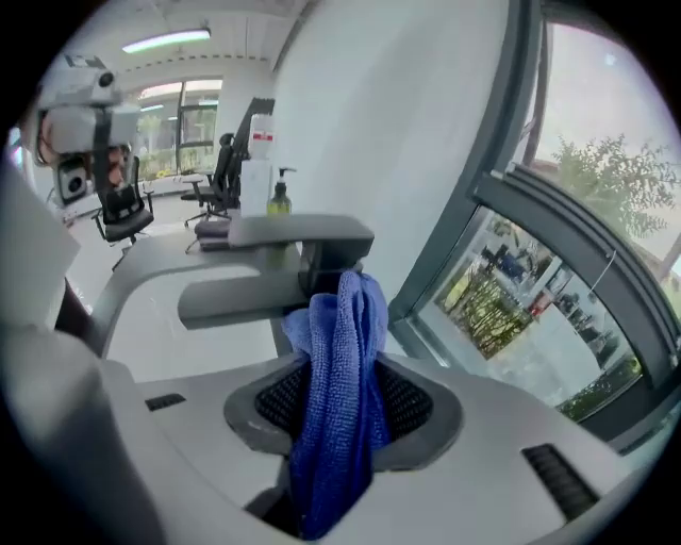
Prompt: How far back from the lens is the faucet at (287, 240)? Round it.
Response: Roughly 9 cm.

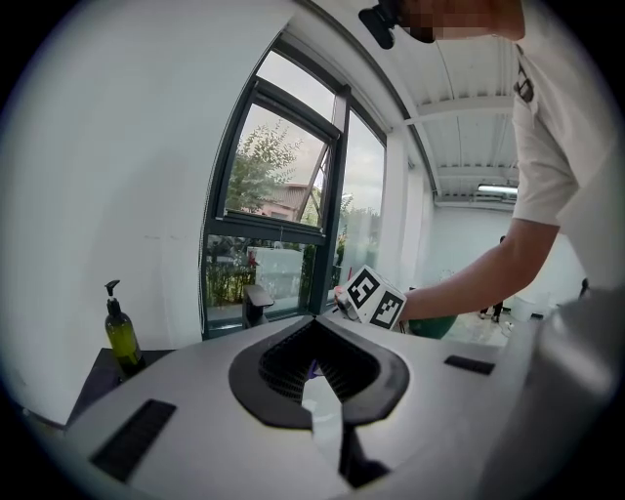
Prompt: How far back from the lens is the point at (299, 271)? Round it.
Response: Roughly 112 cm.

